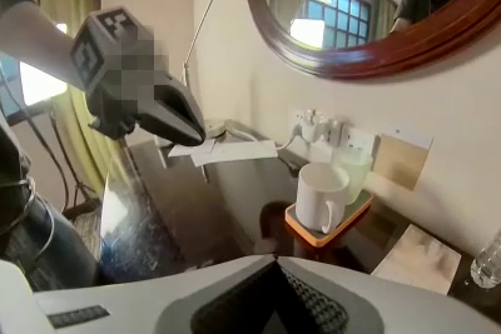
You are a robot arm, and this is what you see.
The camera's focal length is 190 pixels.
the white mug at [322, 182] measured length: 118 mm.
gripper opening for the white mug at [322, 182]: 74 mm.
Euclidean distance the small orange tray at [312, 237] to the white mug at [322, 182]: 99 mm.
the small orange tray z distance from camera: 304 mm.
